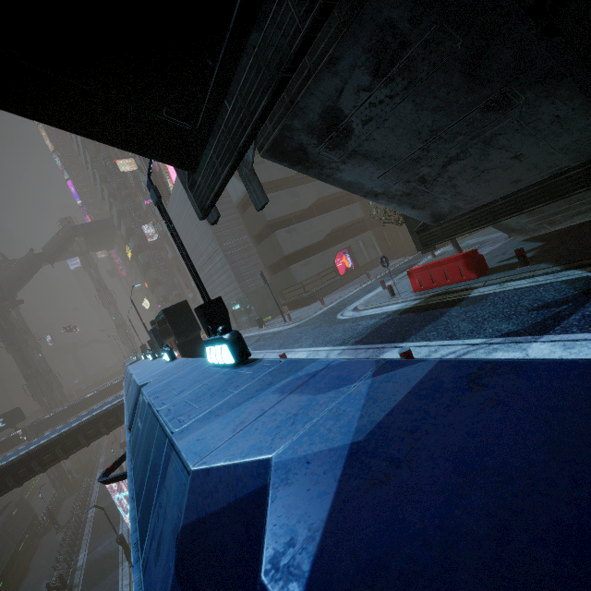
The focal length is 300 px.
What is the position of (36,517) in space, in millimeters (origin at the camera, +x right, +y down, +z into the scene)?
(-32159, 27573, 36688)

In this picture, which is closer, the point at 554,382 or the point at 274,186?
the point at 554,382

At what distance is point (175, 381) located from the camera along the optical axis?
15.6ft

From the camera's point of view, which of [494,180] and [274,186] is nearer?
[494,180]

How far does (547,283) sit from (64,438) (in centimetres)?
2741

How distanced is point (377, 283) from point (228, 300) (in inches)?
615

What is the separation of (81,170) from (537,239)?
88.7 m

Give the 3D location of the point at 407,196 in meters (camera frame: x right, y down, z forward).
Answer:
(2.91, -2.58, 7.68)

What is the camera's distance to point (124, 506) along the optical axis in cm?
3259

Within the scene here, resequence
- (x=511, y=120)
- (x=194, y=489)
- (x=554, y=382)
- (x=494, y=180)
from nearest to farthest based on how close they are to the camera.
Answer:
1. (x=554, y=382)
2. (x=194, y=489)
3. (x=511, y=120)
4. (x=494, y=180)

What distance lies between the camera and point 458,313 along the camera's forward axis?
303 inches

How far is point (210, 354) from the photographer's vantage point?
4387 millimetres

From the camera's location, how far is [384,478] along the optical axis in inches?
37.5

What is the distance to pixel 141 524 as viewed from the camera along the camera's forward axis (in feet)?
8.29

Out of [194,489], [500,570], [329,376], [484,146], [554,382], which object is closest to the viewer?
[500,570]

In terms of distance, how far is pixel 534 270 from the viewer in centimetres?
805

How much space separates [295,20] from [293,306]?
2327 centimetres

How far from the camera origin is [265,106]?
11.4ft

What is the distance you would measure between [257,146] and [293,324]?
1320 cm

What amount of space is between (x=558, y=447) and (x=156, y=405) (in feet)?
12.7

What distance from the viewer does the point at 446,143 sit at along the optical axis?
19.2ft

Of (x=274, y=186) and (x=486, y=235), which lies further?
(x=274, y=186)

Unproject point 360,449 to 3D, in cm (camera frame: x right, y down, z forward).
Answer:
(25, 60, 114)
